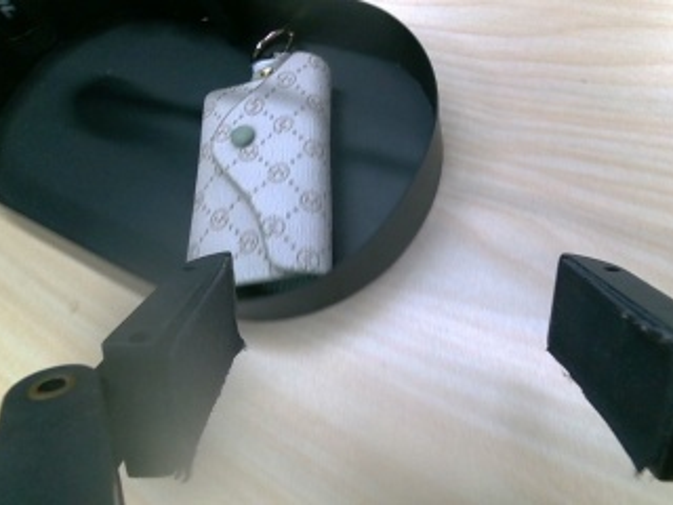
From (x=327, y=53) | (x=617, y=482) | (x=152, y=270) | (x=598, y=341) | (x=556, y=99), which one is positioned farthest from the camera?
(x=327, y=53)

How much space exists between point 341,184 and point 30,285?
168 mm

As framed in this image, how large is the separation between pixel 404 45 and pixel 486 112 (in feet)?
0.155

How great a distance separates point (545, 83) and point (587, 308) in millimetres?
144

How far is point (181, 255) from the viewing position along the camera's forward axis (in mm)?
213

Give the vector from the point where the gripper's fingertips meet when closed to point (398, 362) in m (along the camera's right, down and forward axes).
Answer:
(0.010, 0.034, 0.055)

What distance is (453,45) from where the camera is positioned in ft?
0.714

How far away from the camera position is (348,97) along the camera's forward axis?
0.719 feet

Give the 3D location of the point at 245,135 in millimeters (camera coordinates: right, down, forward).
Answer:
(-38, -49, 192)

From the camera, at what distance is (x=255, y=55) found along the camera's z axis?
250mm

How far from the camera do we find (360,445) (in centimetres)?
16.0

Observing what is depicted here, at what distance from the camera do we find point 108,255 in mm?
217

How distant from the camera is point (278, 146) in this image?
189 millimetres

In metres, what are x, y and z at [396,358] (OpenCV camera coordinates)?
(0.022, 0.039, 0.168)

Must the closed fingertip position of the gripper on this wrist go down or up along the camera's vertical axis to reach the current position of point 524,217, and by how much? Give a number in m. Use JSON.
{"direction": "up", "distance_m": 0.020}

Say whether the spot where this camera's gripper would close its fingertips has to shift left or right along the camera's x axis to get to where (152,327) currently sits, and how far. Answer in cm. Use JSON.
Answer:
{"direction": "left", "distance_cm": 4.1}

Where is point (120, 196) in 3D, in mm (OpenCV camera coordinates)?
(-112, -29, 241)

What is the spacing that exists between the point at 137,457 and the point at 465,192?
153 millimetres

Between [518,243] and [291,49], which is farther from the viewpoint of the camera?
[291,49]

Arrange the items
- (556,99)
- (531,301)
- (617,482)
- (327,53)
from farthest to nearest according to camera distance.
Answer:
(327,53) → (556,99) → (531,301) → (617,482)

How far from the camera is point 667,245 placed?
0.511 ft

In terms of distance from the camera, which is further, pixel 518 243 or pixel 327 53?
pixel 327 53

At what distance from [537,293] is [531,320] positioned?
1.0cm

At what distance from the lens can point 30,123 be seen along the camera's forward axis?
290 mm

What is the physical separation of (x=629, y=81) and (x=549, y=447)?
5.88 inches

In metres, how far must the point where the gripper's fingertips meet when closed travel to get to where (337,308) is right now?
0.073

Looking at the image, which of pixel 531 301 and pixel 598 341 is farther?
pixel 531 301
